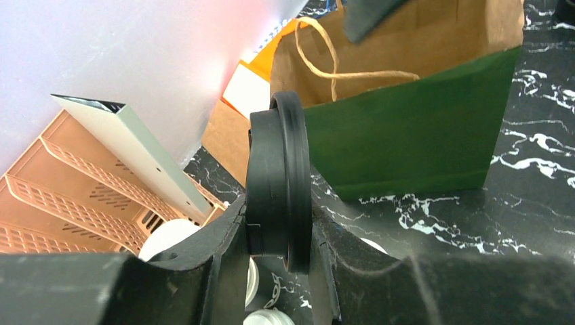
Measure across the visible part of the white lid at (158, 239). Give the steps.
True size ≈ 6.6 cm
Endpoints: (140, 250), (191, 221)
Size in pixels = sqrt((191 - 140)^2 + (250 - 221)^2) = 59 px
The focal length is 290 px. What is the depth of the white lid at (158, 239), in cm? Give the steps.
Depth = focal length * true size / size in pixels = 290 * 6.6 / 59 = 32.4 cm
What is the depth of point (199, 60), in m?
0.665
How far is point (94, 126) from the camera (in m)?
0.465
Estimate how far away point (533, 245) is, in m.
0.365
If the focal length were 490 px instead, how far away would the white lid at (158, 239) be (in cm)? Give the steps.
Depth = focal length * true size / size in pixels = 490 * 6.6 / 59 = 54.8 cm
